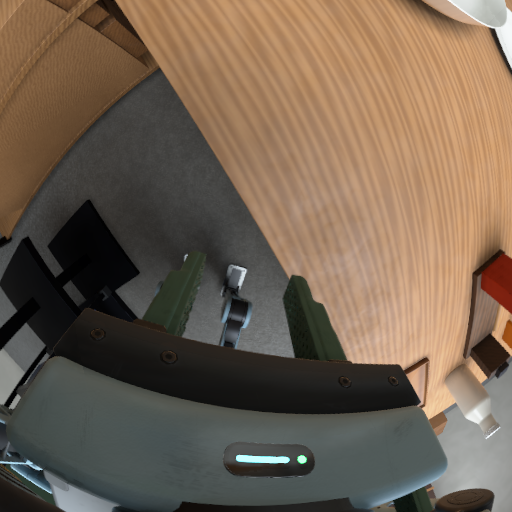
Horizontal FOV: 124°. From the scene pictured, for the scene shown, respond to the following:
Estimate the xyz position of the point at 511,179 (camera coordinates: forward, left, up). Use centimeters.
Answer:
(28.2, -57.2, 17.1)

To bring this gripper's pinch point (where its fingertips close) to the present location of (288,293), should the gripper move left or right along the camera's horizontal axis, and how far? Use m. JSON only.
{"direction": "right", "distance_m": 0.027}

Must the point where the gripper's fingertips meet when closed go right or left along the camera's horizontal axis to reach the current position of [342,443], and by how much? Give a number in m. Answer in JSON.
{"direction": "right", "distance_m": 0.026}

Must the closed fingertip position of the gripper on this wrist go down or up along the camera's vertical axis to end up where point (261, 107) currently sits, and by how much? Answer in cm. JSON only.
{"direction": "up", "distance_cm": 20.2}

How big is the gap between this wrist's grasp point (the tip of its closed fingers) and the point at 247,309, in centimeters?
62.9

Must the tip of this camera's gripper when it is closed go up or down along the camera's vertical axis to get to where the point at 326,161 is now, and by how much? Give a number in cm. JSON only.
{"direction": "up", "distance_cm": 14.0}

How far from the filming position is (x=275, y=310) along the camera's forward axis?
1.31 metres

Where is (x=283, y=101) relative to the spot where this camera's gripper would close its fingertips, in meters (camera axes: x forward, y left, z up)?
(0.104, -0.042, 0.211)

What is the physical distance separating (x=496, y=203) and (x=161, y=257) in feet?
4.35

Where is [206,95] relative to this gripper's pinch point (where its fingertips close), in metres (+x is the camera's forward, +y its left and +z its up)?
(0.098, 0.057, 0.219)

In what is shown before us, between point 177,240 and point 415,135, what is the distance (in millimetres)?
1073

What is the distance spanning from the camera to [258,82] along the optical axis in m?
0.24

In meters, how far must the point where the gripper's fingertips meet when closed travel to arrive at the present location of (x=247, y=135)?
0.21

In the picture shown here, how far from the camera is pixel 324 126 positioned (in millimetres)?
270

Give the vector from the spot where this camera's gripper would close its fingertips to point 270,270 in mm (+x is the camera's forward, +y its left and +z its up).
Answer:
(1058, -81, -61)

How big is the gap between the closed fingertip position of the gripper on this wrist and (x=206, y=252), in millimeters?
1037

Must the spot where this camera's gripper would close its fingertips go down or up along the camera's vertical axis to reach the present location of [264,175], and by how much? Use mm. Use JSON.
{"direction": "up", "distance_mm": 119}

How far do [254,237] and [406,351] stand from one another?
2.744 feet

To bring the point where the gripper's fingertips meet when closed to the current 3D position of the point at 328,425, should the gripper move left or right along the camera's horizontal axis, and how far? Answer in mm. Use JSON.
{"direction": "right", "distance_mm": 24}

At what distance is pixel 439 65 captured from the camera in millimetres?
211
